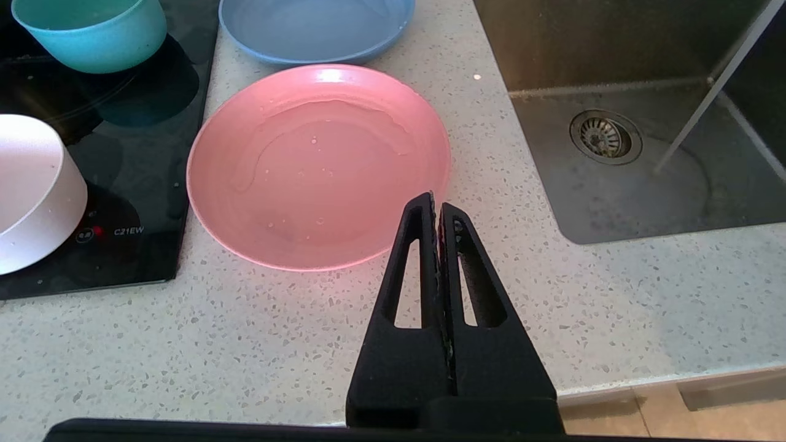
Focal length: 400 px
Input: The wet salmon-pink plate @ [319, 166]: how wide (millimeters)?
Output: approx. 194 millimeters
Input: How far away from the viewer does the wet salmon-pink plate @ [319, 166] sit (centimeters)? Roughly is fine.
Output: approx. 33 centimeters
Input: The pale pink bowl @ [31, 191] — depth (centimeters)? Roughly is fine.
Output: approx. 31 centimeters
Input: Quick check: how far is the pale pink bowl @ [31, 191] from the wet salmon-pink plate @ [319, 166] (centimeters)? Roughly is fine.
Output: approx. 23 centimeters
